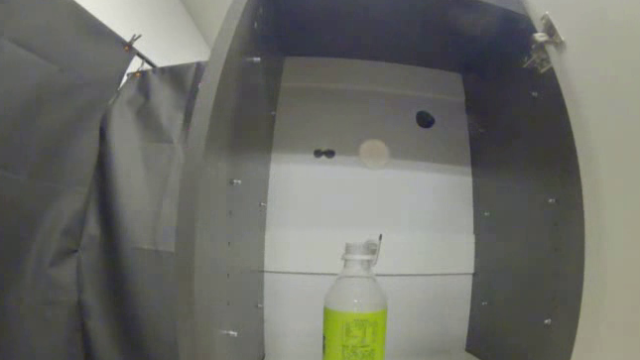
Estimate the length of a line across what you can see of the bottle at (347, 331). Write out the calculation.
Real span ~ 5.6 cm
Edges: (323, 330), (384, 333)
Span in pixels = sqrt((384 - 323)**2 + (333 - 330)**2) = 61 px
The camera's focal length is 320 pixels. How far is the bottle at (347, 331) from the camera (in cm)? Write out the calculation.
Depth = focal length * real span / span in pixels = 320 * 5.6 / 61 = 29.4 cm
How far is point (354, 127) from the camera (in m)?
0.544
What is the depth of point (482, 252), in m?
0.499
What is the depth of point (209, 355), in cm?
21.6
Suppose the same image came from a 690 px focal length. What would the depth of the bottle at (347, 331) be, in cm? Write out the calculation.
Depth = focal length * real span / span in pixels = 690 * 5.6 / 61 = 63.3 cm
